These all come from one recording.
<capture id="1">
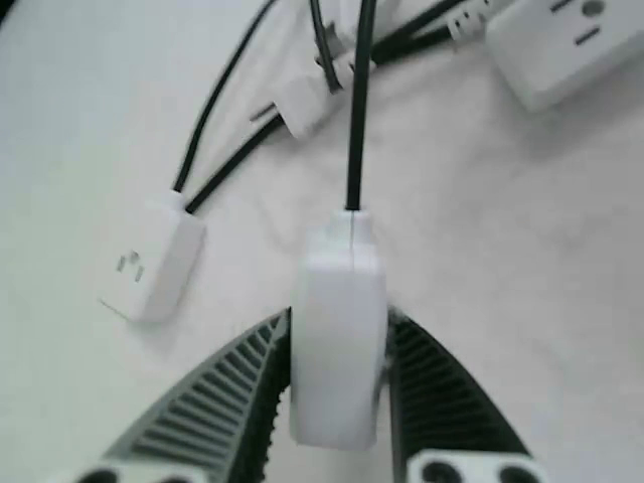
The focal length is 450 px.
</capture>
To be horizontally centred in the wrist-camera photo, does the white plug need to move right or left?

Right

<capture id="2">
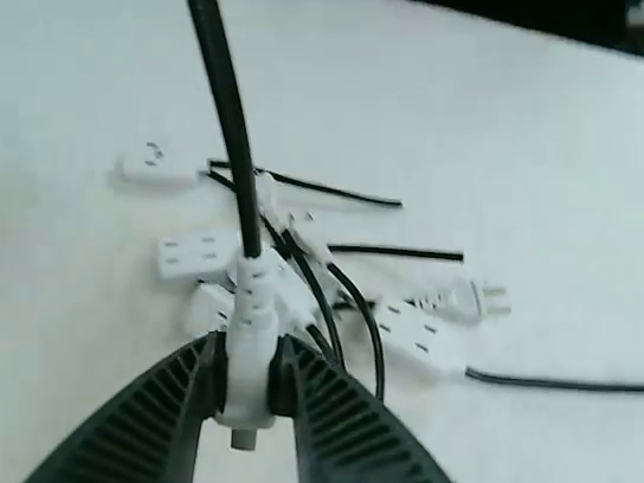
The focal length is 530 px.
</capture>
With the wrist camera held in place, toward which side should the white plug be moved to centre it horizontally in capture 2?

Left

